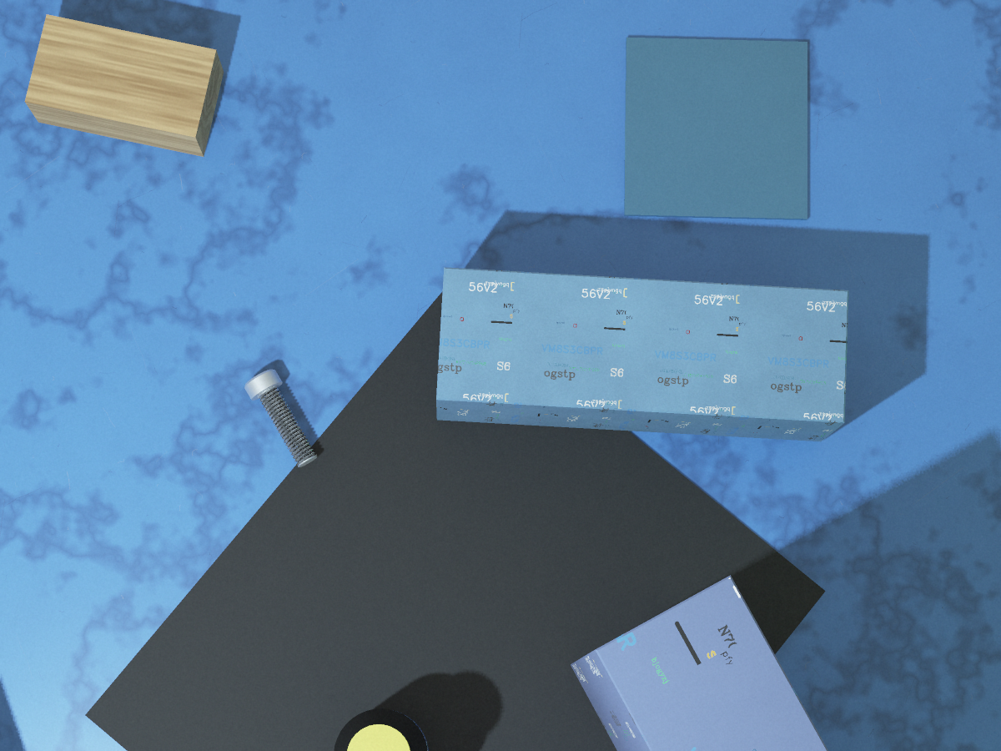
What is the distance between the camera and the tile seen at <716, 128>? Give it in m. -> I'd say 1.25 m.
How far is the block seen at <124, 85> from where the picture was taken? Give it in m. -> About 1.21 m.
So how far away from us is the box seen at <641, 355> in this picture? Give it in m. -> Maybe 1.15 m.
